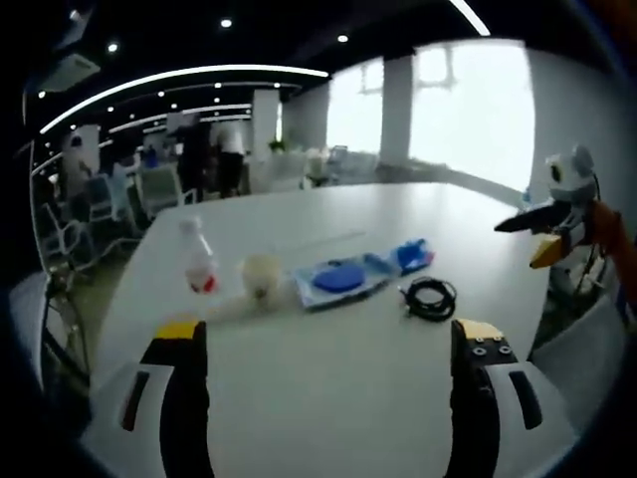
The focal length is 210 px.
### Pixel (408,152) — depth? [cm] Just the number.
264.9

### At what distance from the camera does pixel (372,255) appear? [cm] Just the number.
47.0

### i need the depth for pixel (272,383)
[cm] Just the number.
21.2

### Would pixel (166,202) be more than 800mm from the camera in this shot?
Yes

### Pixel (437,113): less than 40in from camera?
No

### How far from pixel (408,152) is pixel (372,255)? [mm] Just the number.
2687

